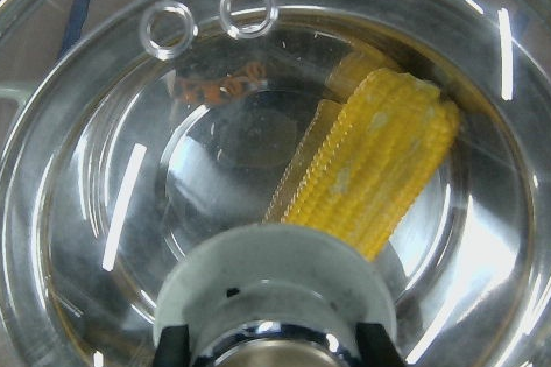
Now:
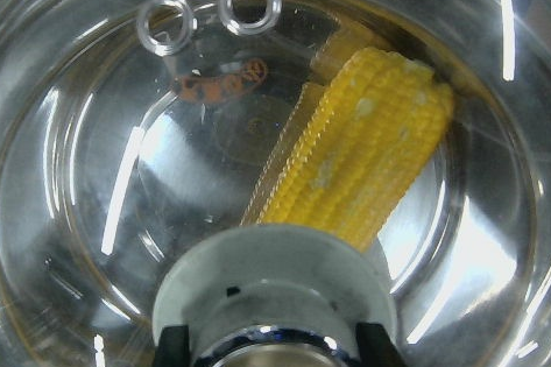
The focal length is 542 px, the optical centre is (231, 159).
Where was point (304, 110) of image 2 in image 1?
[321, 125]
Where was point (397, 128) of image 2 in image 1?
[409, 139]
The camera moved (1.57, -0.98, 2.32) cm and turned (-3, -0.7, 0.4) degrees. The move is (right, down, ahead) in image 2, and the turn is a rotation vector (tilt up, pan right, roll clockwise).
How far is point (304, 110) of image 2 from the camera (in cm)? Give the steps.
Match in image 1: (321, 125)
Lens distortion: small
With the camera's turn undone = (321, 125) rotated by (3, 0.7, -0.4) degrees = (328, 96)
Shift in x = 328 - 304 = 24 px
Pixels from centre = 328 - 231 = 97 px
Depth = (focal length · move right - pixels from centre · move ahead) / shift = (542 · 1.57 - 97 · 2.32) / 24 = (850.94 - 225.04) / 24 = 625.9 / 24 = 26.1 cm
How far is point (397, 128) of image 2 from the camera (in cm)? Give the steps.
Match in image 1: (409, 139)
Lens distortion: small
With the camera's turn undone = (409, 139) rotated by (3, 0.7, -0.4) degrees = (417, 109)
Shift in x = 417 - 397 = 20 px
Pixels from centre = 417 - 231 = 186 px
Depth = (focal length · move right - pixels from centre · move ahead) / shift = (542 · 1.57 - 186 · 2.32) / 20 = (850.94 - 431.52) / 20 = 419.42 / 20 = 21.0 cm
